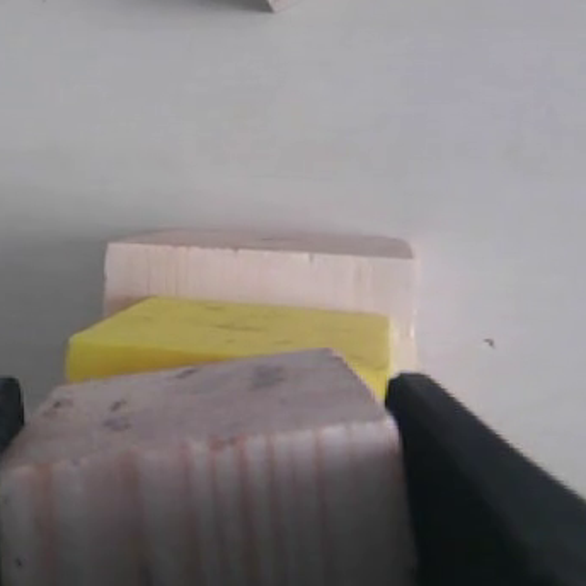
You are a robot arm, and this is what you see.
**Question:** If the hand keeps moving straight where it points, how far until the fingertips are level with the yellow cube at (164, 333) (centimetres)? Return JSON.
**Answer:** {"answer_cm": 5.0}

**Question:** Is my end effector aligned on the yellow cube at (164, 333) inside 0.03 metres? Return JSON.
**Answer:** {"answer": true}

